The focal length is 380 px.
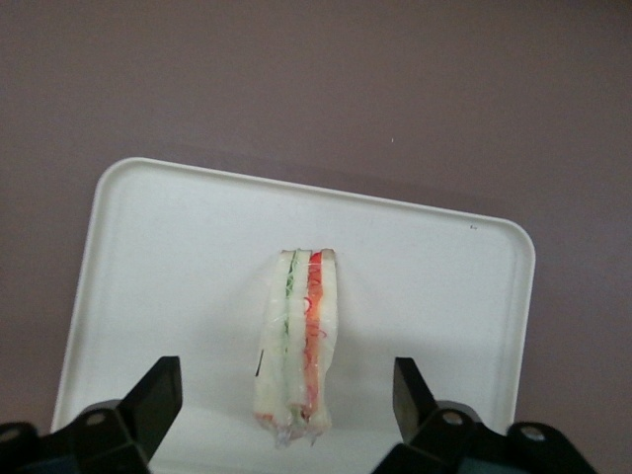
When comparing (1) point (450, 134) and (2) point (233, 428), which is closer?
(2) point (233, 428)

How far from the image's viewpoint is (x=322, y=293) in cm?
30.3

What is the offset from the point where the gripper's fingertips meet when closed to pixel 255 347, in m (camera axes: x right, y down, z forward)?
(-0.041, 0.036, 0.160)

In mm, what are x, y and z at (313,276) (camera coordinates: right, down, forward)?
(-4, 28, 309)

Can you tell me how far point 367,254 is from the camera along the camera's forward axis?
0.332m

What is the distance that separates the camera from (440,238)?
33.6cm

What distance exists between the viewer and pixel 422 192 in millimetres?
339

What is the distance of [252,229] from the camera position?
32.7cm

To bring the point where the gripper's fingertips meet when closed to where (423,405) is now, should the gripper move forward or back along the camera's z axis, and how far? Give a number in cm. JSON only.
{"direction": "back", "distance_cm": 4.9}

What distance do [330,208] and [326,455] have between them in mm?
210

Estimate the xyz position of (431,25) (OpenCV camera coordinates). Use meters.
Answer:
(0.102, -0.197, 0.346)

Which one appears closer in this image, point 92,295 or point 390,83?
point 92,295

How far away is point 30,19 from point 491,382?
1.664 ft

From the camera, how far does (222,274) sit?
325 millimetres

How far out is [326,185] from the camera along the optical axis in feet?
1.098

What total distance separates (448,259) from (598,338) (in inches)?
6.10

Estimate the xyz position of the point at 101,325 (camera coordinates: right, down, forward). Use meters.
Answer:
(-0.182, 0.070, 0.318)

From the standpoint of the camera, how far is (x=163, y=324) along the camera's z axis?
0.320 m

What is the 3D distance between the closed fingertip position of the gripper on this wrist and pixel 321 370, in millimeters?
125

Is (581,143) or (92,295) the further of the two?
(581,143)

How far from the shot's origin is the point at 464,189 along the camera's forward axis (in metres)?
0.341

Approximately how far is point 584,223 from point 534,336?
112mm

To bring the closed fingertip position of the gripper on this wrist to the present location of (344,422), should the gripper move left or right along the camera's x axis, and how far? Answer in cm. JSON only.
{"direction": "right", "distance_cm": 3.4}

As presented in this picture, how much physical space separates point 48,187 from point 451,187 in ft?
1.143

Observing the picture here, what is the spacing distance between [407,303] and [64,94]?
0.346 meters
